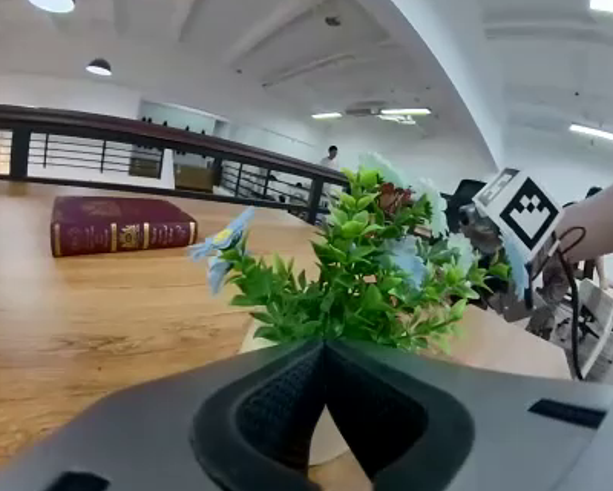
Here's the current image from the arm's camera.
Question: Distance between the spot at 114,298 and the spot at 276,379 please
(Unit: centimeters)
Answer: about 23.3 cm

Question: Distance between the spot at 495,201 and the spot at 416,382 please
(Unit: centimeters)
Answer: about 20.3 cm

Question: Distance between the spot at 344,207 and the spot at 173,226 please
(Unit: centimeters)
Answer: about 32.3 cm

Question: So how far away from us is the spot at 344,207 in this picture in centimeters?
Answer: about 12.2 cm

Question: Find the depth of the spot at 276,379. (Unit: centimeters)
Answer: about 7.5 cm

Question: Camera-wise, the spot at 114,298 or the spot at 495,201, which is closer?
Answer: the spot at 495,201

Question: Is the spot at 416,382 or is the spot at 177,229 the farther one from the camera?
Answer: the spot at 177,229

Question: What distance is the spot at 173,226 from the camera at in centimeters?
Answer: about 34.6 cm

